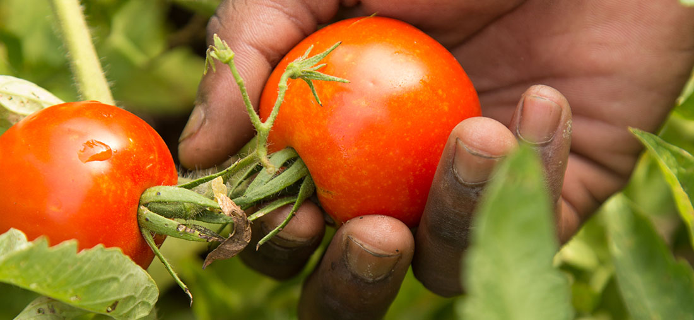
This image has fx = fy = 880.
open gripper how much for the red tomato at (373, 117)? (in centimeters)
Probably around 5.6 centimeters.
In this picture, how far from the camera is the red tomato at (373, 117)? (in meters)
About 0.232 meters from the camera.
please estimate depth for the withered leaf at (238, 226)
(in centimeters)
Its depth is about 22.9 centimeters.
